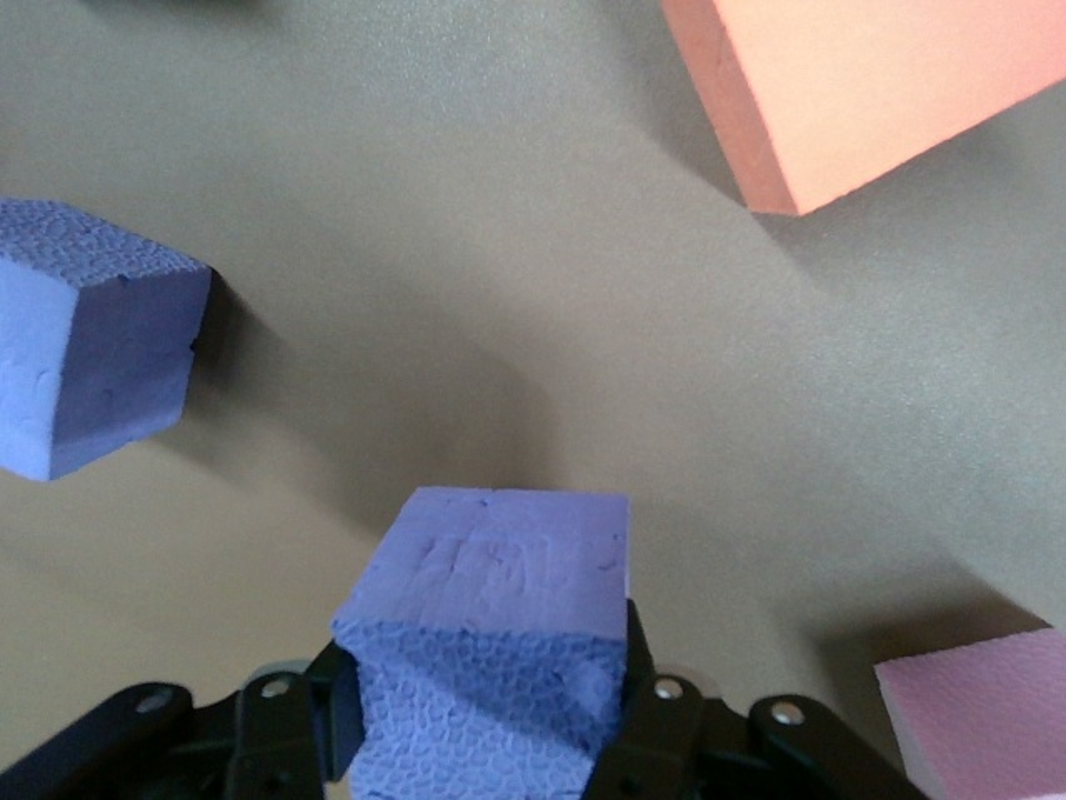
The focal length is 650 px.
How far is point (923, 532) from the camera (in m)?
0.21
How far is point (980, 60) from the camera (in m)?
0.12
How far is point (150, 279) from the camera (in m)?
0.18
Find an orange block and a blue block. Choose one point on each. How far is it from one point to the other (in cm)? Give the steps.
Orange block: at (823, 92), depth ≈ 12.6 cm
Blue block: at (483, 617), depth ≈ 12.7 cm
Offset across the image ≈ 12.3 cm
Depth offset = 12.7 - 12.6 = 0.1 cm
Straight-line distance = √(offset across the image² + depth offset²) = √(12.3² + 0.1²) = 12.3 cm
